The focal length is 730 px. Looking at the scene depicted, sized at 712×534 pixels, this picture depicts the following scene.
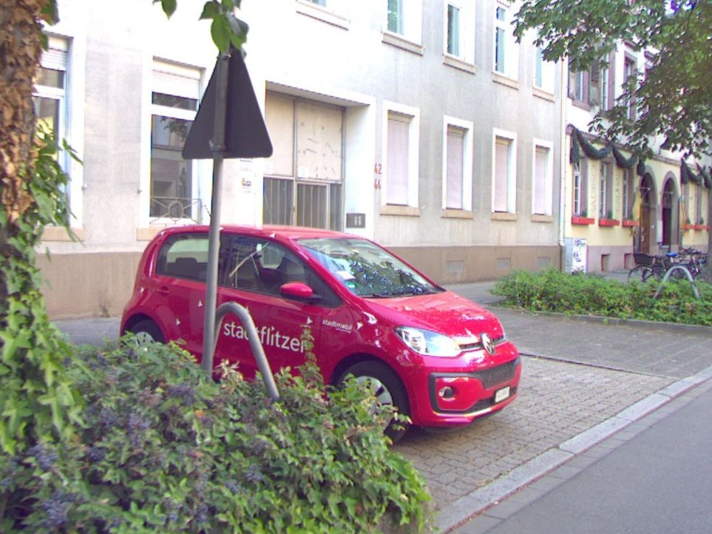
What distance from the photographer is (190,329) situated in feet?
20.5

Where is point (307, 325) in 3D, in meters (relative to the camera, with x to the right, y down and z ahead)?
(-0.37, 0.42, 5.53)

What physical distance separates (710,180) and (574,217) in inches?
668

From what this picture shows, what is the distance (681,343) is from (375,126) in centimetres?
695

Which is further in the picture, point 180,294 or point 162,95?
point 162,95

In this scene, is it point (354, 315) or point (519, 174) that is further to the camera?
point (519, 174)

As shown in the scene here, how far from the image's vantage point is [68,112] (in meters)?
9.42

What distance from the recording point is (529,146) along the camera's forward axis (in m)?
20.9

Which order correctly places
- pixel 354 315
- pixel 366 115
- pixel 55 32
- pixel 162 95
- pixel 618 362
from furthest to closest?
pixel 366 115 → pixel 162 95 → pixel 618 362 → pixel 354 315 → pixel 55 32

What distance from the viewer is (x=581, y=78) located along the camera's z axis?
2478 centimetres

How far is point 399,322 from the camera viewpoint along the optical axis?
204 inches

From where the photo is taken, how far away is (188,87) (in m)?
11.1

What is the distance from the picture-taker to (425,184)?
16579 mm

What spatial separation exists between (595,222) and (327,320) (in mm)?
21395

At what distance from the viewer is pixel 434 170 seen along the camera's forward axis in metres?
16.9

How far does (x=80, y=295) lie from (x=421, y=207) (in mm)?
8698

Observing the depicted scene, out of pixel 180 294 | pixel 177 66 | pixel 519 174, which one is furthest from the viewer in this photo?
pixel 519 174

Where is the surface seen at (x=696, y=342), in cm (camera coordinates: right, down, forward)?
(455, 96, 1074)

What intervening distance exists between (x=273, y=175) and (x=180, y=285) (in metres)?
7.34

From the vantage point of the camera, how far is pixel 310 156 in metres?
14.3

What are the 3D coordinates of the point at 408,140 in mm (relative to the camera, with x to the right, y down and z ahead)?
(1107, -2664, 16211)

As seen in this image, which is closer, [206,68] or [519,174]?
[206,68]

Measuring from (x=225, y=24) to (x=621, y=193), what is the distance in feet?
86.3
